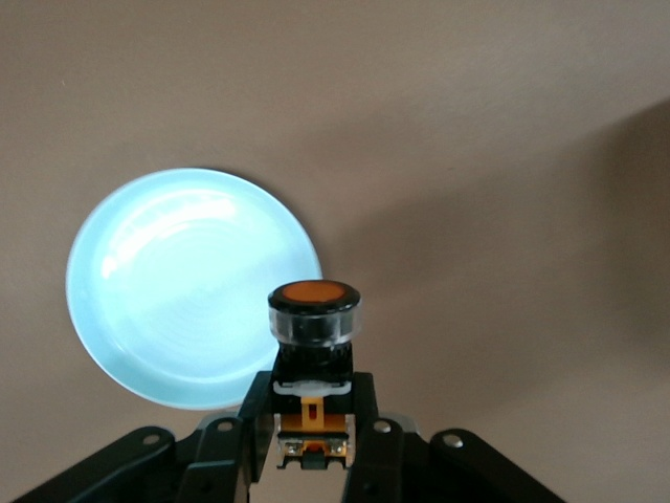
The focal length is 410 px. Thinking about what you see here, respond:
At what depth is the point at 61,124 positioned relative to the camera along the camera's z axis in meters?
0.290

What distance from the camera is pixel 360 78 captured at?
1.014ft

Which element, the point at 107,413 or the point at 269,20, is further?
the point at 107,413

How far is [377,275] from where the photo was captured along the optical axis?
0.338m

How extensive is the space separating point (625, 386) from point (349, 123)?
35.9cm

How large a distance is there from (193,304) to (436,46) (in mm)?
275

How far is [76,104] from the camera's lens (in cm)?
28.9

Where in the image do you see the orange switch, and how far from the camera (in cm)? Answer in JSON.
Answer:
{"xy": [315, 314], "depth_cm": 13.0}

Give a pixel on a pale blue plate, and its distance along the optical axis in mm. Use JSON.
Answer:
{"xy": [179, 284], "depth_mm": 313}

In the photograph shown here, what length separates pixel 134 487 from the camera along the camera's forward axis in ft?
0.328

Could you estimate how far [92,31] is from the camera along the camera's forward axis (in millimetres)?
283

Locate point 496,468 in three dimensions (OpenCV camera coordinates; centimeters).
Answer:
(3.9, 5.2, 9.8)

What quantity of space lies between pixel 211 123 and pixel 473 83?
8.11 inches

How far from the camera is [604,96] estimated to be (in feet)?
1.097

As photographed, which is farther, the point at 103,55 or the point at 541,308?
the point at 541,308

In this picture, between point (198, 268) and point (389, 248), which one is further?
point (389, 248)

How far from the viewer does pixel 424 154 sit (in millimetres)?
325

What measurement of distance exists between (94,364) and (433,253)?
290mm

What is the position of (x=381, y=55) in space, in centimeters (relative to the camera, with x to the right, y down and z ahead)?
(3.3, -15.3, 30.8)
